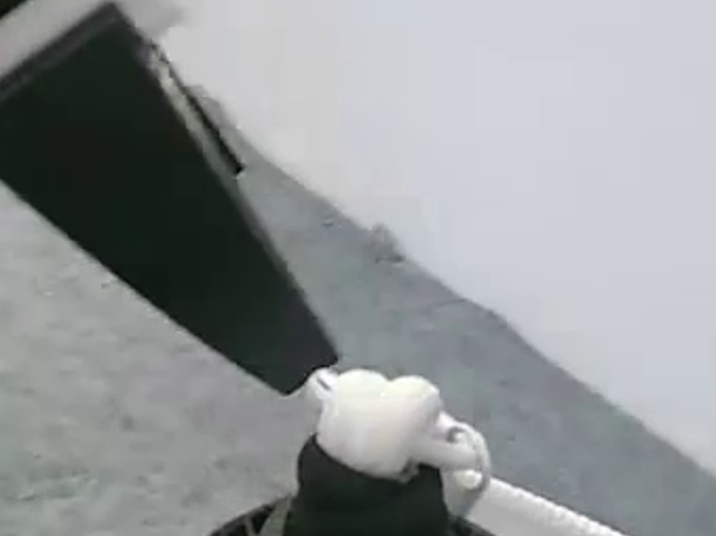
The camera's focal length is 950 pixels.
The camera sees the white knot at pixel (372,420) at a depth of 0.118 meters.
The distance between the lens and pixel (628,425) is 0.516 meters.
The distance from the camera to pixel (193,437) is 0.408 meters.
